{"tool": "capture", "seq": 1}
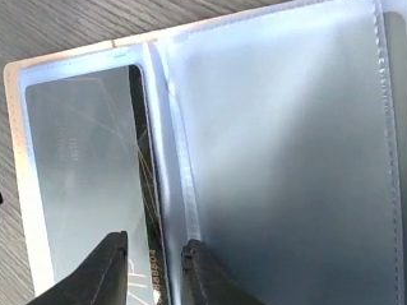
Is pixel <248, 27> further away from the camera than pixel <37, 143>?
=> No
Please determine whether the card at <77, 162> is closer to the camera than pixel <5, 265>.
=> Yes
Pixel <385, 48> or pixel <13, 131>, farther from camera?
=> Pixel <13, 131>
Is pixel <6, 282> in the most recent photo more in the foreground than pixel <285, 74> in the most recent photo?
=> No
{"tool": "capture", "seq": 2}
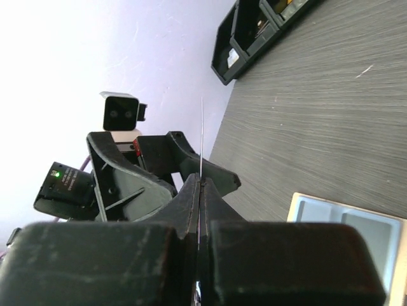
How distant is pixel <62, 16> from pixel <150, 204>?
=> 0.639 m
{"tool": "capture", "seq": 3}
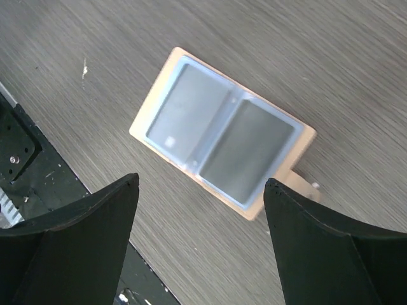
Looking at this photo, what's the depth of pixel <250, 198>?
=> 0.238 m
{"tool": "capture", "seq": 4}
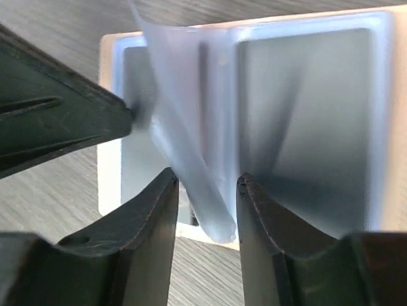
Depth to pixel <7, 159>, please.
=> 0.145 m
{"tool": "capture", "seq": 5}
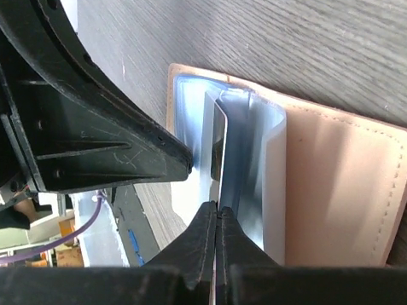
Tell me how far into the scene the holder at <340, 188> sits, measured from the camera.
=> 0.106 m
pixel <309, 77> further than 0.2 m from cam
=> No
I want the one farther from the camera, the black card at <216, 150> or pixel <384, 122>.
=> The black card at <216, 150>
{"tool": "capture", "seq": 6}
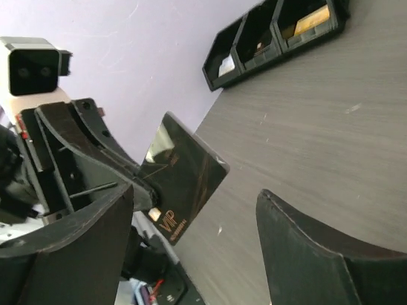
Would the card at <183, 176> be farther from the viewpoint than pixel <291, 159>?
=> No
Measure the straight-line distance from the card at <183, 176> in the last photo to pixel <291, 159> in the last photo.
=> 0.327 m
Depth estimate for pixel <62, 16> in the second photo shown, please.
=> 0.611 m
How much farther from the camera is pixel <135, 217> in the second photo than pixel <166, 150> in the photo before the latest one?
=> 0.031 m
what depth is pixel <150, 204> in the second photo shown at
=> 0.199 m
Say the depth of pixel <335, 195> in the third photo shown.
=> 0.218 m
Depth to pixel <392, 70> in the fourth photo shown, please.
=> 0.120 m
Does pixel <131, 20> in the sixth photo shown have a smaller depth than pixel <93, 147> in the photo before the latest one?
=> No
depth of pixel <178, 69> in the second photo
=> 0.721 m
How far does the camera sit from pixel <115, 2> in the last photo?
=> 0.705 m
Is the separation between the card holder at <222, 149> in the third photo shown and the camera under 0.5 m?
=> Yes
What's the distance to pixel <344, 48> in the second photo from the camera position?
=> 0.355 m
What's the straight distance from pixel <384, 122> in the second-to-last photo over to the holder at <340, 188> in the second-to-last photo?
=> 0.025 m
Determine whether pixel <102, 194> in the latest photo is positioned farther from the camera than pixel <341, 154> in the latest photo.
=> No
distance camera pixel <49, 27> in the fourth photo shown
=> 0.224 m
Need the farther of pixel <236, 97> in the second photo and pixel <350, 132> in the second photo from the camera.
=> Pixel <236, 97> in the second photo
